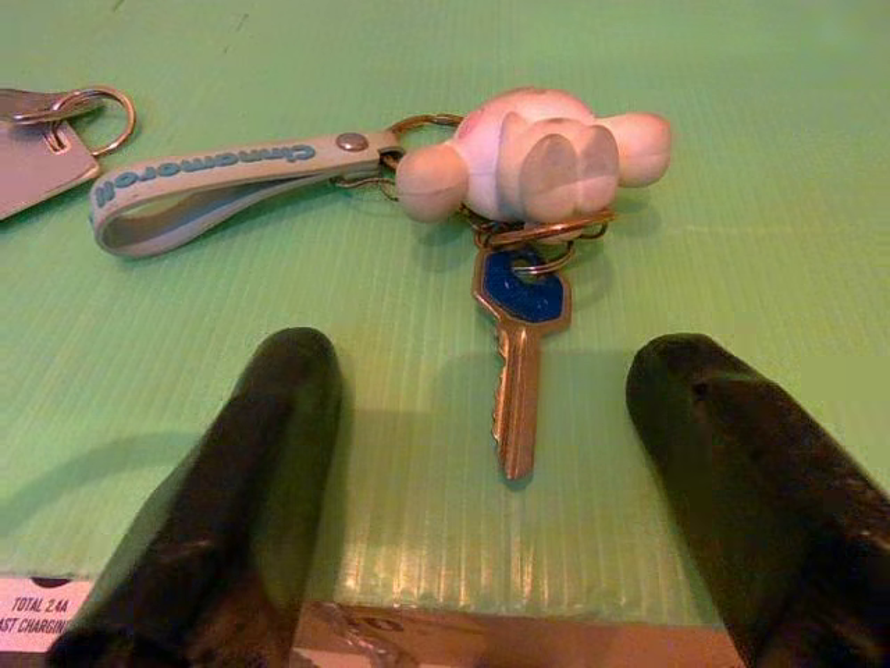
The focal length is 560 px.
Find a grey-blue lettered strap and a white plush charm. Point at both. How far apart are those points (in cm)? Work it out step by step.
Grey-blue lettered strap: at (189, 194), depth ≈ 12.2 cm
White plush charm: at (530, 159), depth ≈ 9.7 cm
Gap across the image ≈ 7.0 cm
Depth gap = 12.2 - 9.7 = 2.5 cm
Distance = sqrt(gap across the image^2 + depth gap^2) = sqrt(7.0^2 + 2.5^2) = 7.4 cm
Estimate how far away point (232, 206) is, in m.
0.122
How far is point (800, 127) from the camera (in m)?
0.139
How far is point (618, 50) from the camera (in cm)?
16.0
